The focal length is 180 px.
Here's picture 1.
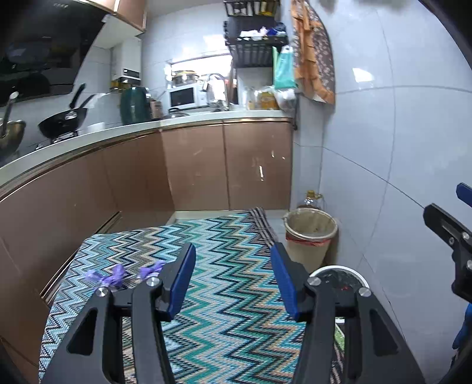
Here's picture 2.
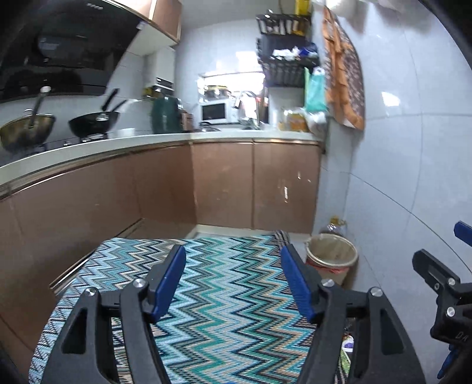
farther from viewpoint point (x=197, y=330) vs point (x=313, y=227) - Point (x=313, y=227)
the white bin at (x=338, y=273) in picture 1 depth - 56cm
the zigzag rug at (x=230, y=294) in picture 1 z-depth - 31cm
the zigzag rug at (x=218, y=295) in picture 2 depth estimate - 34cm
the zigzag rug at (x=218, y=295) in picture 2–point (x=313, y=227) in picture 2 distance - 108cm
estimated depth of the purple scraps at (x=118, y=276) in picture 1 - 29cm
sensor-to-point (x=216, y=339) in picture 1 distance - 22cm
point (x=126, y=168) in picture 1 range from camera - 80cm
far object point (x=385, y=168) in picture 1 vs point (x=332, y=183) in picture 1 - Point (x=332, y=183) in picture 1
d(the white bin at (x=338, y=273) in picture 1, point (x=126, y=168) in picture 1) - 107cm
